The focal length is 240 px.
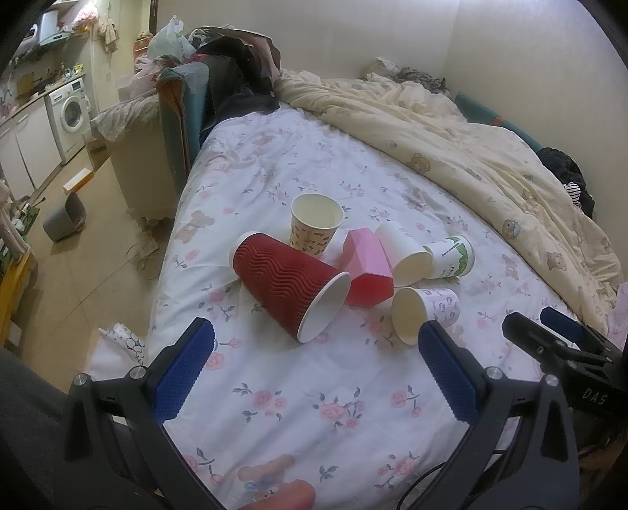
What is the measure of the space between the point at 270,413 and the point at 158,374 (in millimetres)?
163

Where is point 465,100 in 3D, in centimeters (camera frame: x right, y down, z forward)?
(95.9, -97.2, 109.3)

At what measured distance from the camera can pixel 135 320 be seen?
670 millimetres

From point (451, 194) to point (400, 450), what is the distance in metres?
0.55

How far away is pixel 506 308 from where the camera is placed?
31.8 centimetres

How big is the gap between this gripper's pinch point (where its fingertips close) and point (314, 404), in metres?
0.14

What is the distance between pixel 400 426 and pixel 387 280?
16.8 centimetres

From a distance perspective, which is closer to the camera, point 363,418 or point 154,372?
point 154,372

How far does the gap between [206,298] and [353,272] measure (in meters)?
0.17

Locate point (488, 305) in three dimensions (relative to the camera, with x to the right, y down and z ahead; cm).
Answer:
(29.0, 8.9, 32.5)

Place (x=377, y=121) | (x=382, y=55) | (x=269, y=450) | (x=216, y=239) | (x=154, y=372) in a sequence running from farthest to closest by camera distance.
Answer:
(x=382, y=55) > (x=377, y=121) > (x=216, y=239) > (x=269, y=450) > (x=154, y=372)

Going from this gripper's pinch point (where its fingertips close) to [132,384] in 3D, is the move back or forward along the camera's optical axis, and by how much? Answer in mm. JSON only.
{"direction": "back", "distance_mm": 75}

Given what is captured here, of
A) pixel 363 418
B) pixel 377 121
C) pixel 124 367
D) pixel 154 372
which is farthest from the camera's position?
pixel 377 121

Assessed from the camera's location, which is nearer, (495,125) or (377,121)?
(377,121)

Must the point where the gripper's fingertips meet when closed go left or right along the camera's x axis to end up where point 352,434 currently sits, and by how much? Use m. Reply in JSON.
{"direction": "right", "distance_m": 0.036}

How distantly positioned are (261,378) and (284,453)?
3.15 inches

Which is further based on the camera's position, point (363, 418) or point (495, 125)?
point (495, 125)

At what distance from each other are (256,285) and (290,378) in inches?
4.03

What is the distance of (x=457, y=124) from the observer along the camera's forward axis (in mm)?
804

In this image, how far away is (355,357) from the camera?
0.25m

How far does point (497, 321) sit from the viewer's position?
30.3 centimetres

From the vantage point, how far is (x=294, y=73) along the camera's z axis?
0.88m

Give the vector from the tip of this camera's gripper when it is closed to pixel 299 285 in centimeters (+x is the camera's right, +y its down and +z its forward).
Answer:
(-1.4, -0.5, 8.6)

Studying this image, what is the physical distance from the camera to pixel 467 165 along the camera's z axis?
20.71 inches

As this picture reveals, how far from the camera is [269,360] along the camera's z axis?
22.7 cm

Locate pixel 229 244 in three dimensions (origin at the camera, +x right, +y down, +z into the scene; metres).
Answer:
(-0.114, -0.011, 0.306)

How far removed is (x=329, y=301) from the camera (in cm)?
27.0
